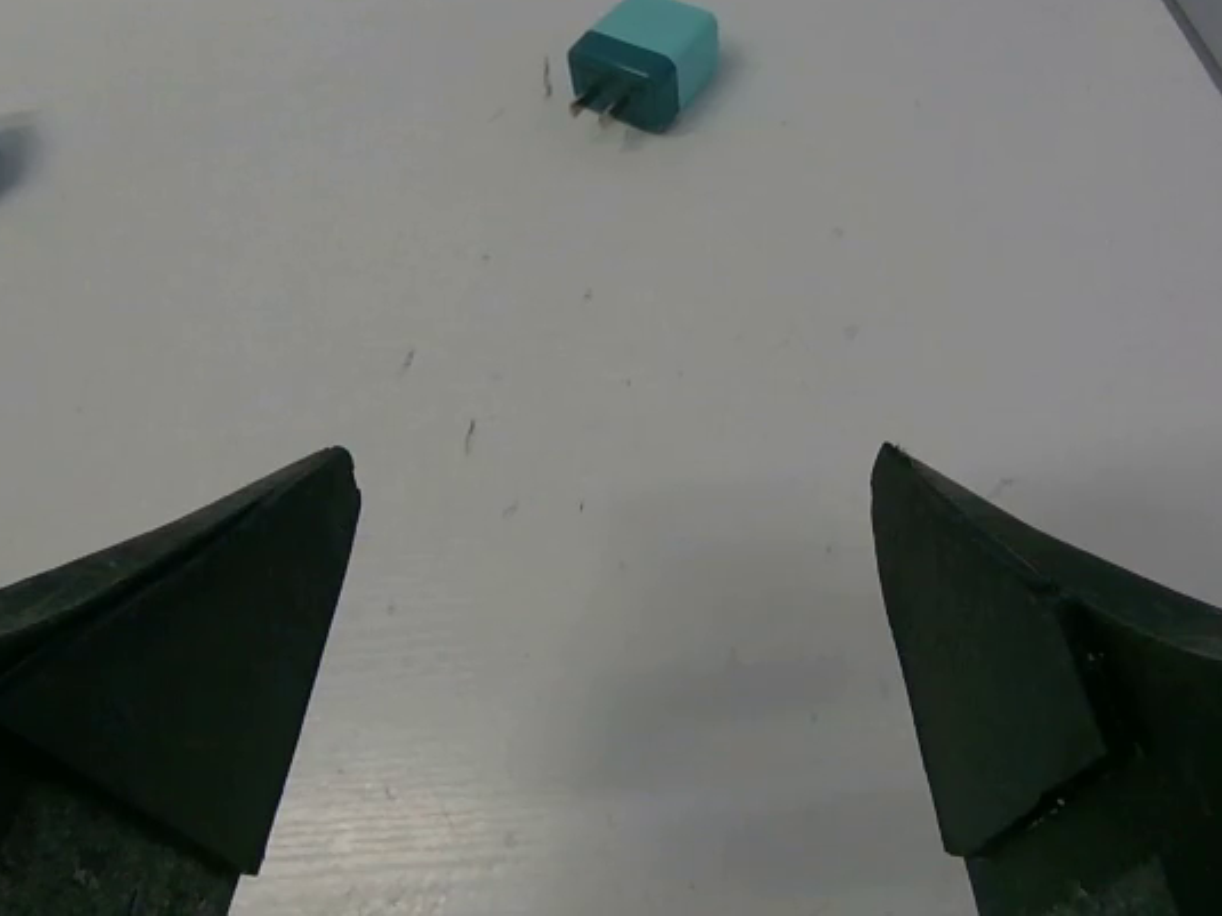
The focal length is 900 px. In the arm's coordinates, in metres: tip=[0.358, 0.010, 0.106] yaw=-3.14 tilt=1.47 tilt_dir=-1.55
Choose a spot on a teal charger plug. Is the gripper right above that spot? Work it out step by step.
Teal charger plug: at (645, 60)
Spot straight below the gripper: (669, 654)
Error right in the image ≈ -0.004 m
Error up in the image ≈ 0.206 m
Image right, in the arm's axes = (cos(yaw), sin(yaw)) = (cos(-3.14), sin(-3.14)) = (-1.000, -0.002)
Image up, in the arm's axes = (-sin(yaw), cos(yaw)) = (0.002, -1.000)
Move = error right × image right + error up × image up = -0.004 × (-1.000, -0.002) + 0.206 × (0.002, -1.000) = (0.004, -0.206) m
Target = tip + move = (0.358, 0.010) + (0.004, -0.206) = (0.362, -0.196) m
Length of the move = √(0.004² + (-0.206)²) = 0.206 m
Lined up (within 0.02 m)? 0.206 ≥ 0.02, so no
